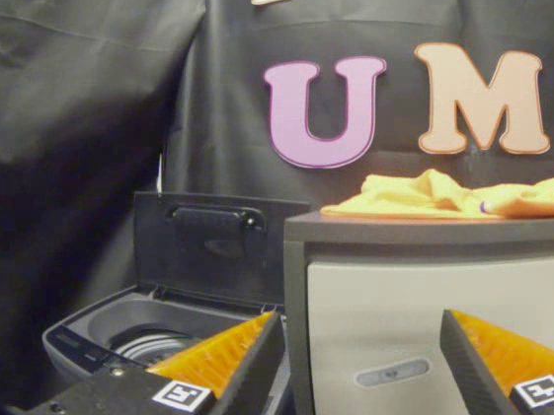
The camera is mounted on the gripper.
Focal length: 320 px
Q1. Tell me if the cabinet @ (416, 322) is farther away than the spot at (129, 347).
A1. nope

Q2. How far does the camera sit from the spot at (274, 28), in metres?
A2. Somewhere near 0.721 m.

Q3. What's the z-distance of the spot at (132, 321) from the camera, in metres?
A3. About 0.549 m from the camera.

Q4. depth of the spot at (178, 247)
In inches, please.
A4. The spot at (178, 247) sits about 22.6 in away.

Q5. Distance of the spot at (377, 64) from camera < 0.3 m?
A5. nope

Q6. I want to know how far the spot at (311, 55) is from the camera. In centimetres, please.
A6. Its depth is about 70.2 cm.

